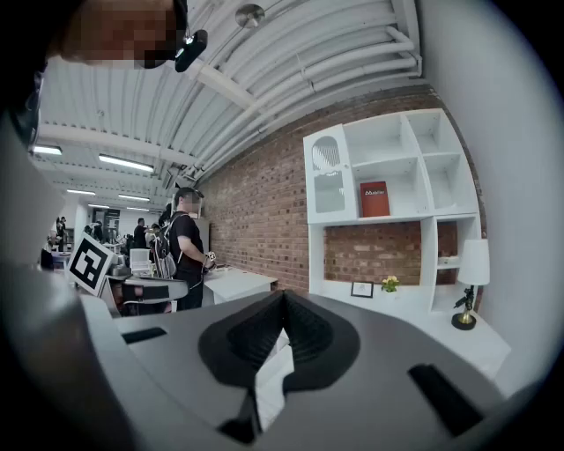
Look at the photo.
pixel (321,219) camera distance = 0.79 metres
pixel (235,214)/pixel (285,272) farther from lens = Pixel (235,214)
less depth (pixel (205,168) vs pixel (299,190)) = Pixel (299,190)
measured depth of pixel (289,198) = 1.35 metres
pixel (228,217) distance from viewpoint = 2.01 metres
